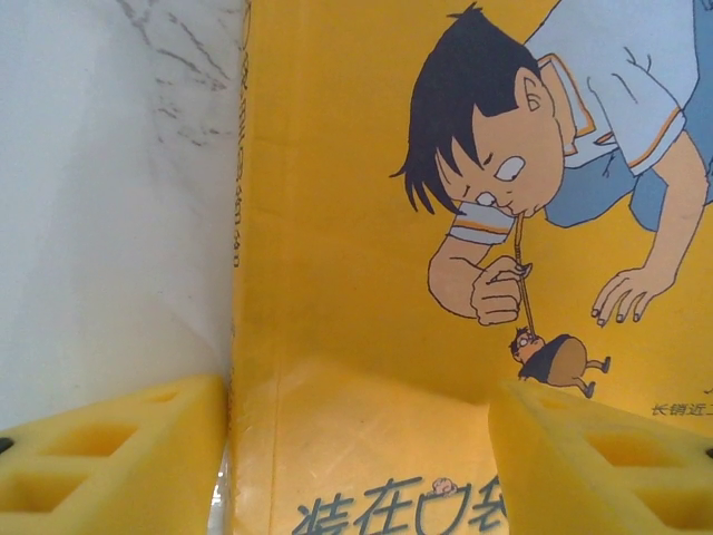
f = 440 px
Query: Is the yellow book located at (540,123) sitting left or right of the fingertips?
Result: right
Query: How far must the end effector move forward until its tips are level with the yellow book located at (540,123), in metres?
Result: 0.020
